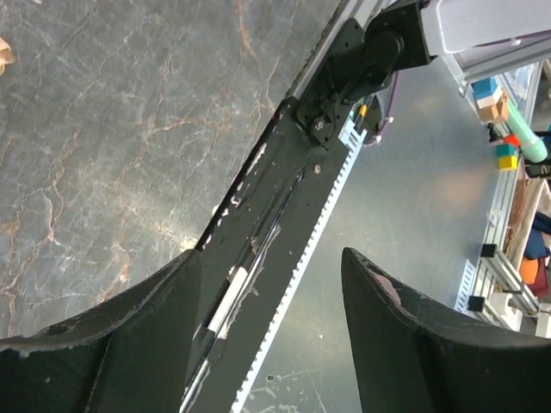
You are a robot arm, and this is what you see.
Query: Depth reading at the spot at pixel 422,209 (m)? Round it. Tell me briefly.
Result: 0.61 metres from the camera.
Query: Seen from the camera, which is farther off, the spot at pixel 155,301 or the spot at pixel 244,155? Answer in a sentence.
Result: The spot at pixel 244,155 is the more distant one.
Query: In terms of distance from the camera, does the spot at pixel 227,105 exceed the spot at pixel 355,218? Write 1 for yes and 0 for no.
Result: 0
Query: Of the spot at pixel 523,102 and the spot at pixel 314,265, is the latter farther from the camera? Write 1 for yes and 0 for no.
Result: 0
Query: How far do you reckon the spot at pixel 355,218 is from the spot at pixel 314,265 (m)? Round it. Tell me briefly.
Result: Roughly 0.10 metres.
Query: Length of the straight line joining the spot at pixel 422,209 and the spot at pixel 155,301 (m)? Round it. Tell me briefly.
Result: Around 0.58 metres.
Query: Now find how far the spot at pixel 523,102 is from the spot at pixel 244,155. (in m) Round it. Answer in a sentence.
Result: The distance is about 0.86 metres.
